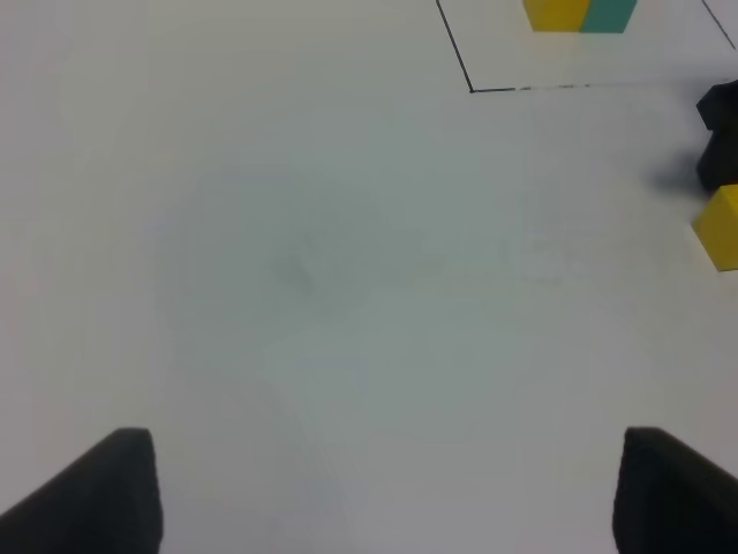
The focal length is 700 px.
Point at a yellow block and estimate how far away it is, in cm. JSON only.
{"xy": [716, 227], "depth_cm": 43.6}
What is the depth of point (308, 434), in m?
0.355
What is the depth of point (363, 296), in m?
0.404
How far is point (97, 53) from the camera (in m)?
0.492
